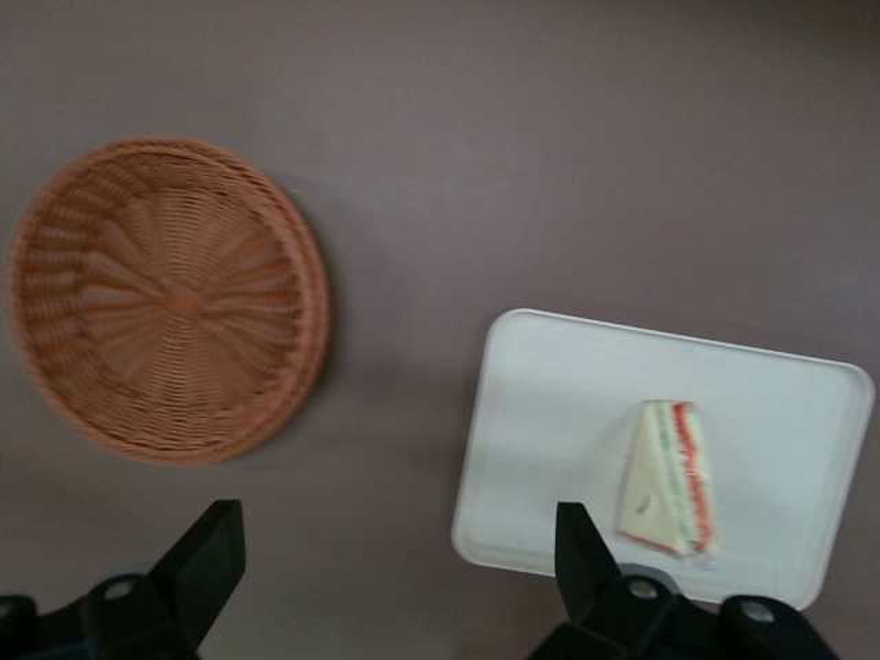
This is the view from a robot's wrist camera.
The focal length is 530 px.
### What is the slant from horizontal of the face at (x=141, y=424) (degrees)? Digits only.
52

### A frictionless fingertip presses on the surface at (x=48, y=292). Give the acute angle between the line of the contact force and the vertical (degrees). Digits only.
56

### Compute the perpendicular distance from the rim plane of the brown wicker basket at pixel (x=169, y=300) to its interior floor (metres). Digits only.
0.046

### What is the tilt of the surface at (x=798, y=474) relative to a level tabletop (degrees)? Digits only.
0

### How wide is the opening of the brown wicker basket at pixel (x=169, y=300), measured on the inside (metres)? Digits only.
0.271

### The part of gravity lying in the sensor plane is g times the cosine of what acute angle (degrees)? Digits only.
84

